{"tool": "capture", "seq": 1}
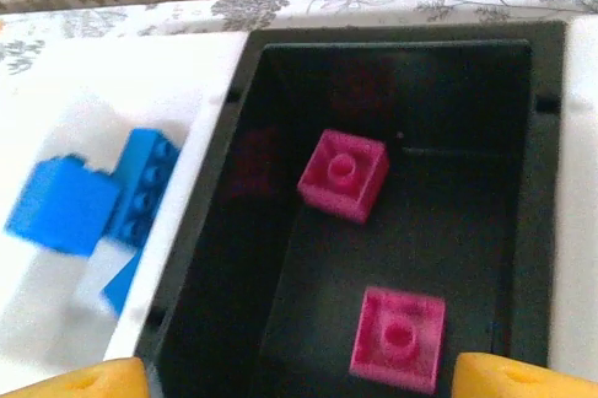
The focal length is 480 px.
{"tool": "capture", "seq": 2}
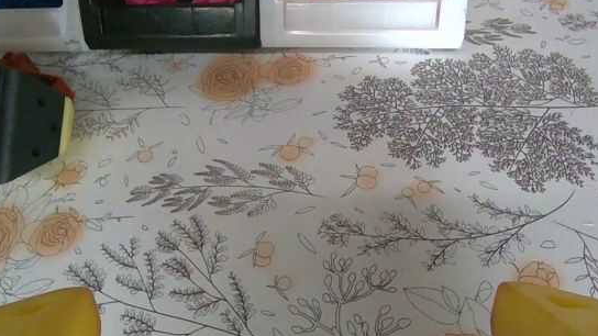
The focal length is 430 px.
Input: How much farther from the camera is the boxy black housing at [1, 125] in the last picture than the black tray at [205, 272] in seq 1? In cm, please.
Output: 3.8 centimeters
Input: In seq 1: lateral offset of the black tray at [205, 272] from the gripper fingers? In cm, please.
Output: 3.3 centimeters left
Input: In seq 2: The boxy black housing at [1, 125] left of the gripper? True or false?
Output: true
